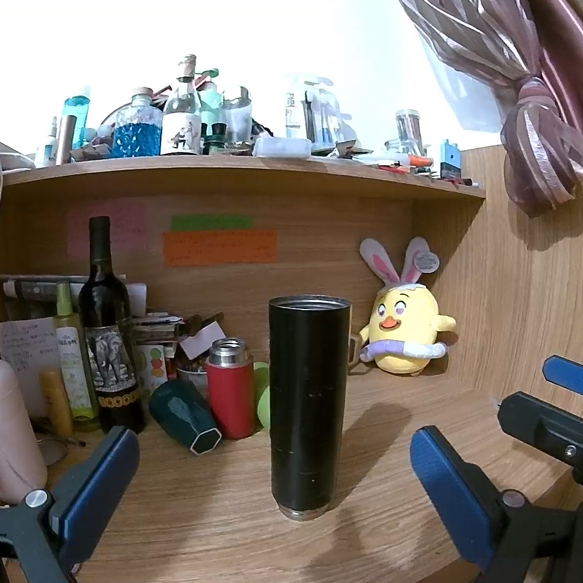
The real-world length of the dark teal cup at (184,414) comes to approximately 0.11 meters.
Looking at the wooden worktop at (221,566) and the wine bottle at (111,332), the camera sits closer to the wooden worktop.
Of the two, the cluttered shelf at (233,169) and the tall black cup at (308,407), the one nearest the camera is the tall black cup.
